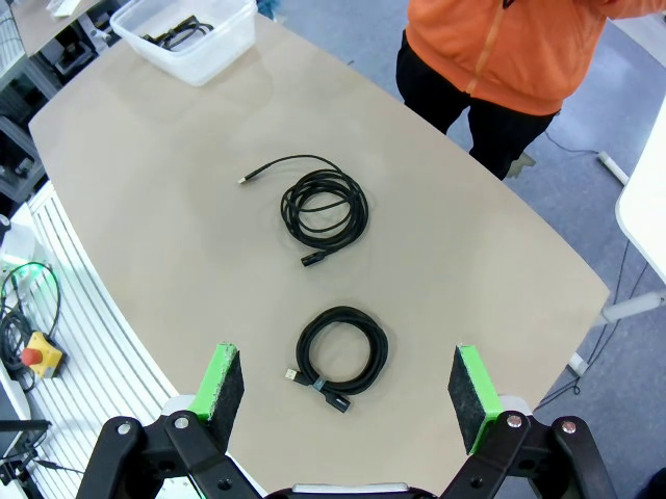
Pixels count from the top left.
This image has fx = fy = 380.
### Which is nearer in depth, the point at [451, 463] or the yellow emergency-stop box seen at [42, 355]?
The point at [451, 463]

### Which is nearer in depth, the point at [249, 54] or the point at [205, 255]?
The point at [205, 255]

### Which is nearer in depth, the point at [165, 101] or the tight coil seen at [343, 348]?
The tight coil seen at [343, 348]

### Which is nearer in depth, the point at [118, 44] or the point at [640, 206]?
The point at [640, 206]

### What depth would a depth sensor at the camera report for the point at [624, 252]?
142.7 cm

### How far apart are the yellow emergency-stop box seen at [42, 355] and the point at [205, 255] in real space, point to point?
47.3 cm

